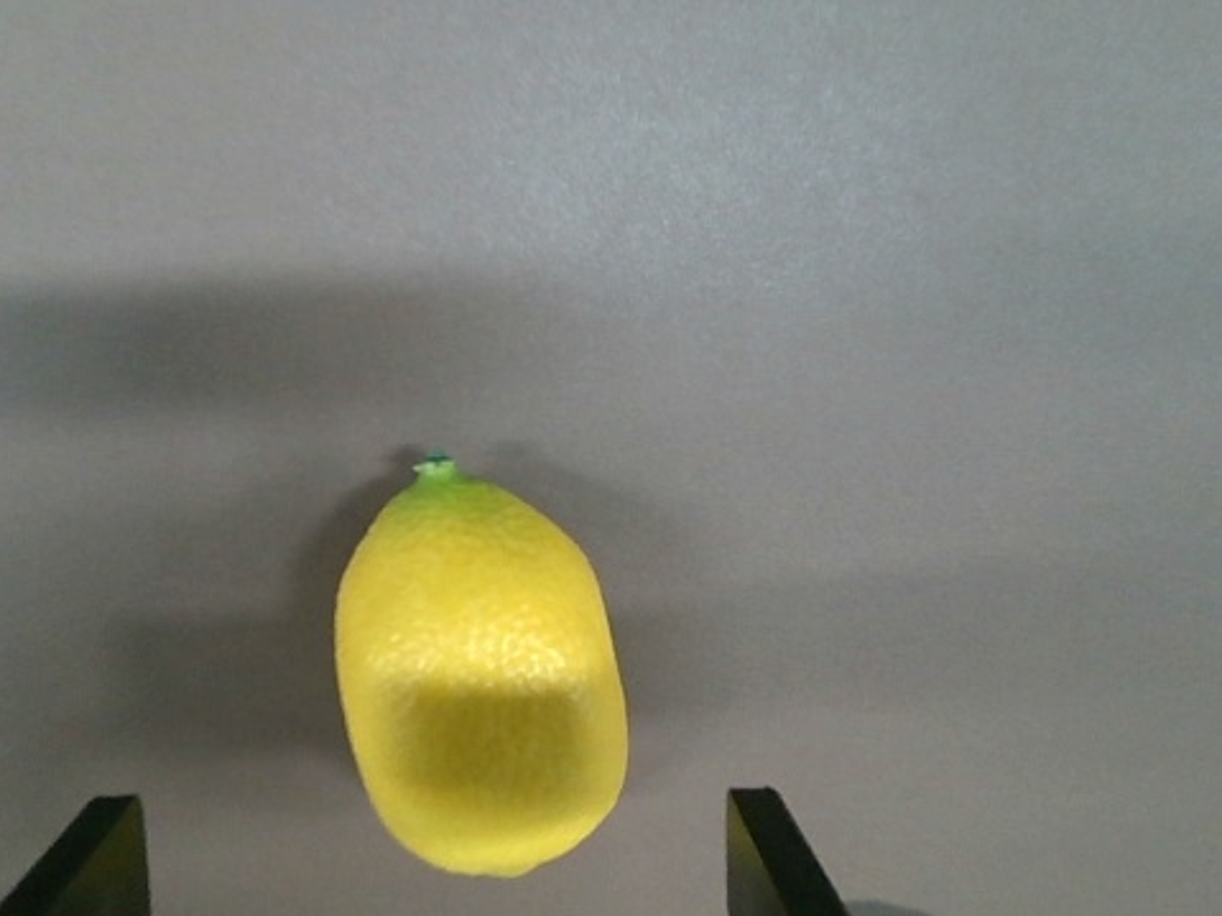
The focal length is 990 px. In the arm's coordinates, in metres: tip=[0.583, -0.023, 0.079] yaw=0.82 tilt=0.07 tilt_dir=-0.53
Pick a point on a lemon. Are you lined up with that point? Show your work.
Lemon: at (478, 674)
Where the gripper would land: (443, 732)
Error right in the picture: about 0.007 m
Error up in the picture: about 0.010 m
Picture right, in the arm's axes = (cos(yaw), sin(yaw)) = (cos(0.82), sin(0.82)) = (0.682, 0.731)
Picture up, in the arm's axes = (-sin(yaw), cos(yaw)) = (-0.731, 0.682)
Move = error right * picture right + error up * picture up = 0.007 * (0.682, 0.731) + 0.010 * (-0.731, 0.682) = (-0.003, 0.012) m
New position = tip + move = (0.583, -0.023) + (-0.003, 0.012) = (0.580, -0.011) m
Distance to move = sqrt((-0.003)^2 + 0.012^2) = 0.012 m
Lined up (within 0.02 m)? 0.012 < 0.02, so yes
